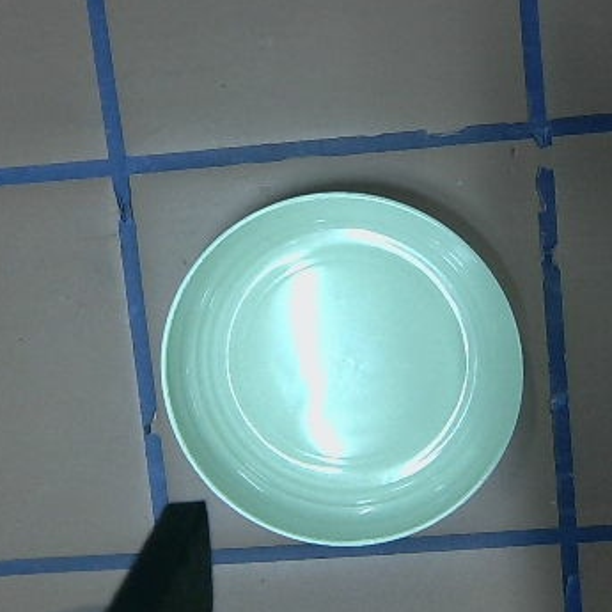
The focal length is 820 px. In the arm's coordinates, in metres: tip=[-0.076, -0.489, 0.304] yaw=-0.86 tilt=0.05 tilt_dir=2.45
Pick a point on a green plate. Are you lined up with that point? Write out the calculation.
Green plate: pixel (345, 368)
Spot straight below the gripper: (440, 261)
Gap right in the image ≈ -0.056 m
Gap up in the image ≈ -0.064 m
Image right, in the arm's axes = (cos(yaw), sin(yaw)) = (cos(-0.86), sin(-0.86)) = (0.652, -0.758)
Image up, in the arm's axes = (-sin(yaw), cos(yaw)) = (0.758, 0.652)
Move = gap right * image right + gap up * image up = -0.056 * (0.652, -0.758) + (-0.064) * (0.758, 0.652) = (-0.085, 0.001) m
Goal = tip + move = (-0.076, -0.489) + (-0.085, 0.001) = (-0.161, -0.488) m
Length of the move = sqrt((-0.085)^2 + 0.001^2) = 0.085 m
Lined up (within 0.02 m)? 0.085 >= 0.02, so no
